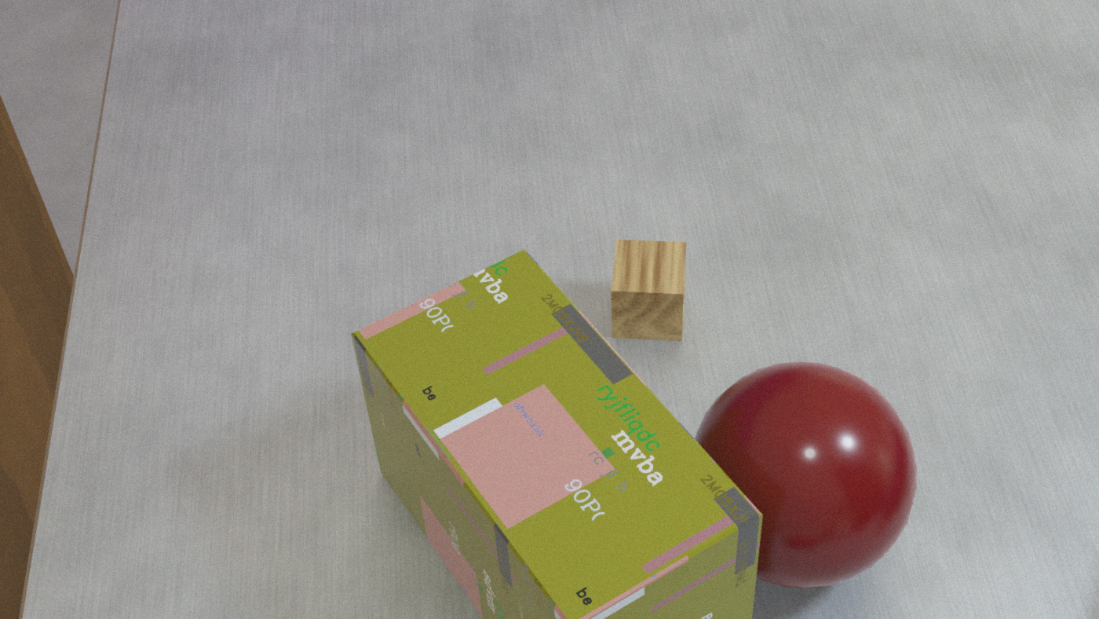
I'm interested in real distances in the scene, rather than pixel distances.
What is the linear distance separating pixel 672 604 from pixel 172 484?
19.8 centimetres

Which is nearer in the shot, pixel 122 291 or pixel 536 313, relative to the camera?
pixel 536 313

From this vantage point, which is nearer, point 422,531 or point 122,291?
point 422,531

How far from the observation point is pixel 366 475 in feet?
1.756

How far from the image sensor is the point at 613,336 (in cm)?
57.2

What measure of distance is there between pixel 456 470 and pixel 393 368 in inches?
1.75

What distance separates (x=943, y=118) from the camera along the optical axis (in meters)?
0.646

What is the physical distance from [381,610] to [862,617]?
0.155 meters

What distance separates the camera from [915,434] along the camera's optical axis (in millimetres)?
537

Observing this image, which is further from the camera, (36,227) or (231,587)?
(36,227)

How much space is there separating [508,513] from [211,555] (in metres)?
0.136

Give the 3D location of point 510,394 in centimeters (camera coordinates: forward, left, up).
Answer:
(45.9, 1.2, -2.6)

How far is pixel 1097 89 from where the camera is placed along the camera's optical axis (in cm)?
65.4

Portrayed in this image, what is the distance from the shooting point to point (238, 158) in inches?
25.54

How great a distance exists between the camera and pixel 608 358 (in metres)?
0.467

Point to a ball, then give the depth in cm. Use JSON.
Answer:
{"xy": [814, 469], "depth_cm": 44.9}

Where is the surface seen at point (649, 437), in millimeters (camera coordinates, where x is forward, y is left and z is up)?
(447, -29, -37)

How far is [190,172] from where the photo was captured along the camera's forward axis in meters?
0.644
